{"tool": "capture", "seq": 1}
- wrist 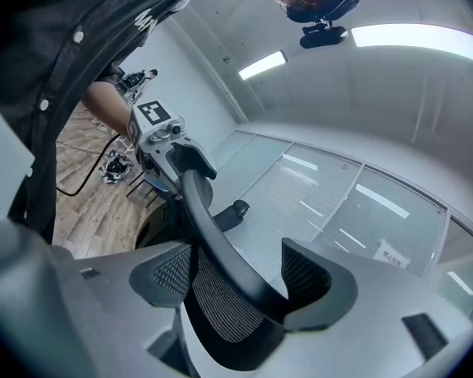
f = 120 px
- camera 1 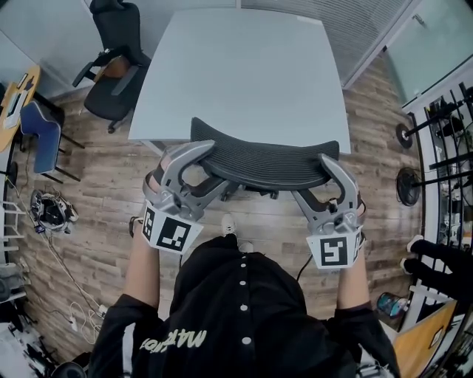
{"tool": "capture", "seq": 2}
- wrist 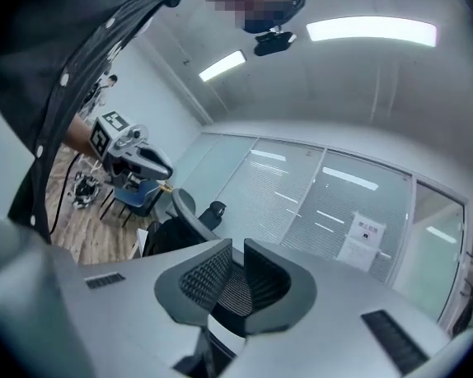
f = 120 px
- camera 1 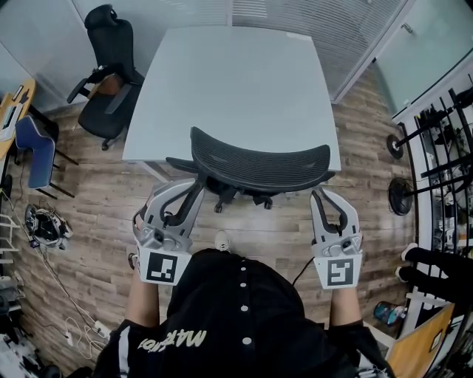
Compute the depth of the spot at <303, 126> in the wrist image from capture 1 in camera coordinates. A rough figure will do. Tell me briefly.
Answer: Depth: 1.9 m.
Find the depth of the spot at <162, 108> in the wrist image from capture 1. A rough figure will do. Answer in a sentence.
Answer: It's 0.2 m away.
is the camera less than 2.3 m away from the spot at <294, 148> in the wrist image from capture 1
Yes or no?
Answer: Yes
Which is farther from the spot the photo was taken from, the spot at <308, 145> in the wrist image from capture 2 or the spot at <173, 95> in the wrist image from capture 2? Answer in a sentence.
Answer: The spot at <173, 95> in the wrist image from capture 2 is more distant.
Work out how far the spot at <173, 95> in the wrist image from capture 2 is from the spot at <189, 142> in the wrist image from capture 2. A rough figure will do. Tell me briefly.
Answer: About 1.4 m.
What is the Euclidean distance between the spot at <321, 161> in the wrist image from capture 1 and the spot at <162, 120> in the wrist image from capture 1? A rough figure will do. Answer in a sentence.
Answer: It's about 1.7 m.
